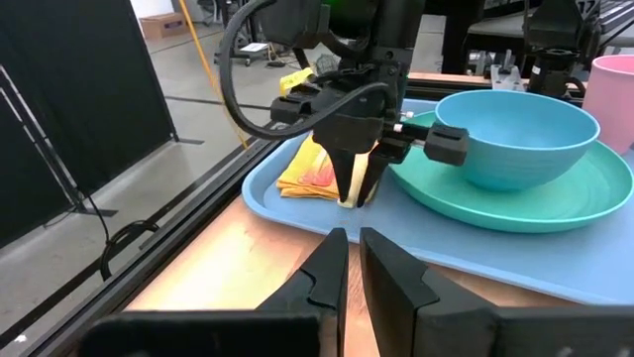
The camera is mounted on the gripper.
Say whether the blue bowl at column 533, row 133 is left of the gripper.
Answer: No
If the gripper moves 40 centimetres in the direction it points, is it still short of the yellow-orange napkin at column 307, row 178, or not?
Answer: No
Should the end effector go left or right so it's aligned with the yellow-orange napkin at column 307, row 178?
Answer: left
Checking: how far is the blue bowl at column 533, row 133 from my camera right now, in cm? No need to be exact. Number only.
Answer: 36
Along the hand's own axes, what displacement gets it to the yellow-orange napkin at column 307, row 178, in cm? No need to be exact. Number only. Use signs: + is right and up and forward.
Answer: (-3, -7, 26)
